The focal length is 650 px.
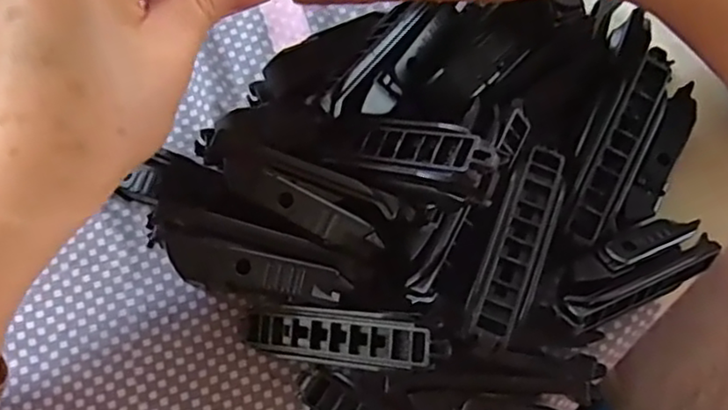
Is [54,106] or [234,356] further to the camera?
[234,356]

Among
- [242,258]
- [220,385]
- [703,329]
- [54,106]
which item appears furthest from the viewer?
[703,329]

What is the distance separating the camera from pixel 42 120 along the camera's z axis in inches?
6.92

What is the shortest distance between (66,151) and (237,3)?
7.8 cm

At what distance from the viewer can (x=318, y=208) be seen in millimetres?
224

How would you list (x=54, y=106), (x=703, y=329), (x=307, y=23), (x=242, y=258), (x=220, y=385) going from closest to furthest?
1. (x=54, y=106)
2. (x=242, y=258)
3. (x=220, y=385)
4. (x=307, y=23)
5. (x=703, y=329)

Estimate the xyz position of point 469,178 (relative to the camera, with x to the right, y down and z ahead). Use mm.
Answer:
(32, -8, 201)

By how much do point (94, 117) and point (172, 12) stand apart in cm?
4.6

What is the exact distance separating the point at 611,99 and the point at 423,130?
79mm

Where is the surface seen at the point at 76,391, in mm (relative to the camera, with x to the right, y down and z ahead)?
(-111, 72, 252)

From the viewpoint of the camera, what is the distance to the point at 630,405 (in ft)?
1.37

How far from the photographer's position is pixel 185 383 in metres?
0.25

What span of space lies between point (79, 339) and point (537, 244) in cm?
17.9

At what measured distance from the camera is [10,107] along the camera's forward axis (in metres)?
0.18

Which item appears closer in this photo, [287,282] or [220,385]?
[287,282]

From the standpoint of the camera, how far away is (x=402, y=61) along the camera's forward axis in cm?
24.5

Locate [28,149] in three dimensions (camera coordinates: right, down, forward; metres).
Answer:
(-0.092, -0.015, 0.178)

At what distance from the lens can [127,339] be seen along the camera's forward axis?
257 mm

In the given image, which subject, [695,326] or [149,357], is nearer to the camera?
[149,357]

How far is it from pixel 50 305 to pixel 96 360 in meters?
0.03

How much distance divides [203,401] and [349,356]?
0.215ft

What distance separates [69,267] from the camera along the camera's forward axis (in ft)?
0.87

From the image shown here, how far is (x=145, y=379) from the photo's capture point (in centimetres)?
25.4
